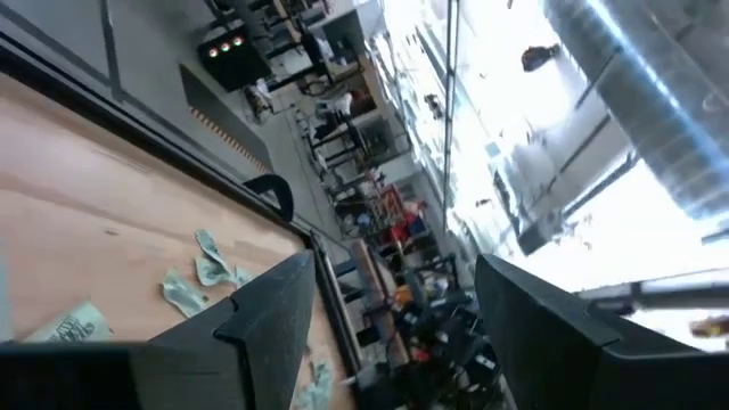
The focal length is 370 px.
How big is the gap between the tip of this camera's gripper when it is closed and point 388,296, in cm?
182.7

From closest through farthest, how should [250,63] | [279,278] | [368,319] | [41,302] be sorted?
[279,278] → [41,302] → [368,319] → [250,63]

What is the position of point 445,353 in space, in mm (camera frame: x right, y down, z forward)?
(127, 234, 593)

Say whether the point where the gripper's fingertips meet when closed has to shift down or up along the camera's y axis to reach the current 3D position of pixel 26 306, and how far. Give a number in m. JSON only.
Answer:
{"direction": "down", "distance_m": 0.038}

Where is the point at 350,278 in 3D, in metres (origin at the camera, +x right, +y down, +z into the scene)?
(-0.086, 0.362, 1.906)

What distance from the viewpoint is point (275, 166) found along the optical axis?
3618mm

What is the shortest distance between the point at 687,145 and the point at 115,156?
259.2cm

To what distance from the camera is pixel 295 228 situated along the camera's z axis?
76.3 centimetres

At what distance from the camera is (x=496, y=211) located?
4.375m

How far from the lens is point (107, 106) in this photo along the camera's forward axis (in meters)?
0.330

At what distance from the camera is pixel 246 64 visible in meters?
3.111

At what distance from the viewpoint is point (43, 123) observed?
0.909 ft

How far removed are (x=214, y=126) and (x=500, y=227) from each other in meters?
3.257

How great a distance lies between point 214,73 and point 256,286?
3.451m

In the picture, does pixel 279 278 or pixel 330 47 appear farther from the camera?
pixel 330 47

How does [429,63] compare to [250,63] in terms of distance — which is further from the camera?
[429,63]

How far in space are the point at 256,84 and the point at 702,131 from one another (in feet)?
11.274

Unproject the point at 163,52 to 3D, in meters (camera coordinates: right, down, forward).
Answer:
(-1.342, -1.025, 2.413)

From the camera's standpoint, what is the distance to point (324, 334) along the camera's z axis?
2.297 ft

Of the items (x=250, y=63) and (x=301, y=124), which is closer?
(x=250, y=63)

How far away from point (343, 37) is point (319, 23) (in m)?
0.323

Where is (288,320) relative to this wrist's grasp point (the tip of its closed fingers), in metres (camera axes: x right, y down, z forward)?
(-0.028, 0.007, -0.025)

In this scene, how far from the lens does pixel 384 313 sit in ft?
5.722

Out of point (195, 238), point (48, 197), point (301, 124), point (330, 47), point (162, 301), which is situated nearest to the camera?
point (48, 197)

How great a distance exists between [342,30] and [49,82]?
384.5cm

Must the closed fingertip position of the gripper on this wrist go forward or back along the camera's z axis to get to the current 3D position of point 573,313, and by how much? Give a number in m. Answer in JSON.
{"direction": "back", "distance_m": 0.039}

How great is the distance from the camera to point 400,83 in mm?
4534
